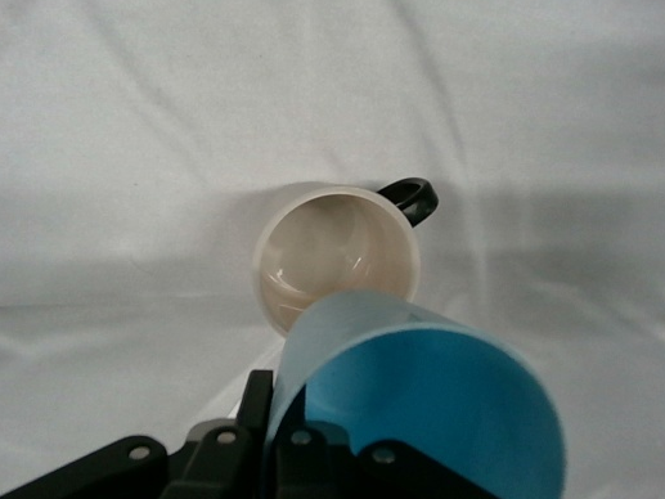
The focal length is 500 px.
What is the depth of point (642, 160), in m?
0.39
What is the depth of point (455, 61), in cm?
35.4
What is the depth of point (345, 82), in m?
0.34
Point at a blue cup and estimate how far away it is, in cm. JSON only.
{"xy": [387, 368], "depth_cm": 19.8}
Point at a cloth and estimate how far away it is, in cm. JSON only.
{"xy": [113, 79], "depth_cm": 32.0}
